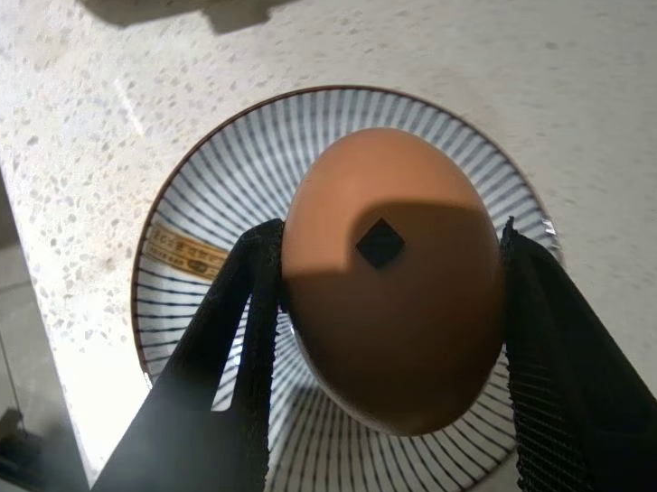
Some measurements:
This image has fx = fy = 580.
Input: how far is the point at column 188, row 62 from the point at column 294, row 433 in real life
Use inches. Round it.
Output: 7 inches
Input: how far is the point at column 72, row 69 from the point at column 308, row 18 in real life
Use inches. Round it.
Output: 4 inches
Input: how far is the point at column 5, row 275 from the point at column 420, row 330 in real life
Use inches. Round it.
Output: 44 inches
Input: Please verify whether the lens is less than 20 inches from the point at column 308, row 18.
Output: yep
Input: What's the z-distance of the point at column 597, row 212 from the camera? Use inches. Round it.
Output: 12 inches
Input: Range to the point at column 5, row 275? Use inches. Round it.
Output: 41 inches
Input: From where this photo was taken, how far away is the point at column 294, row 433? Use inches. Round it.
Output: 10 inches
